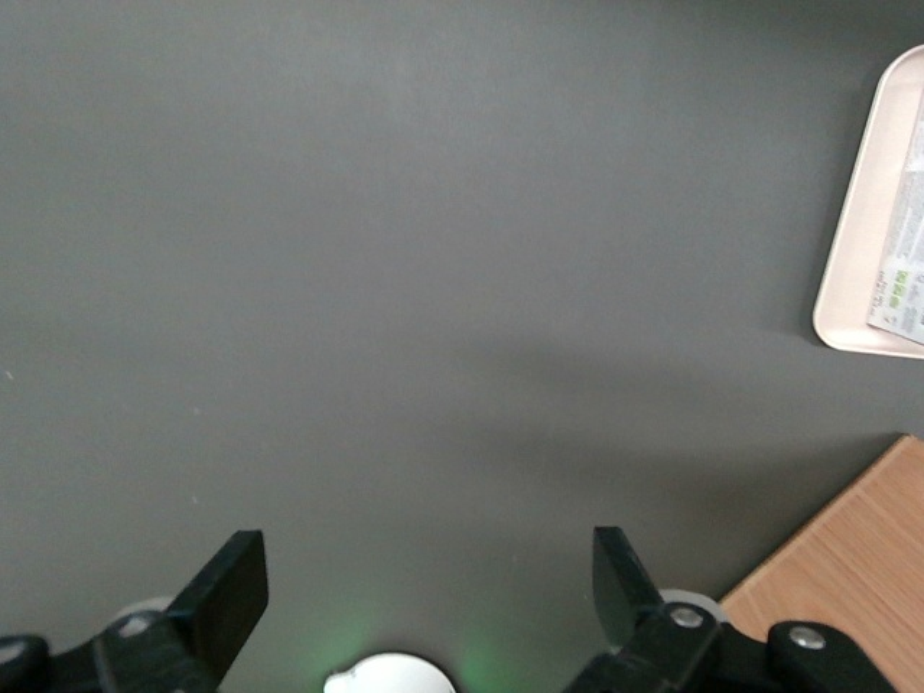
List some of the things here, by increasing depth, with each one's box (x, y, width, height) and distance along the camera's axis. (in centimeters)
wooden board: [722, 436, 202, 257], 51.9 cm
pale pink tray: [813, 46, 111, 312], 52.2 cm

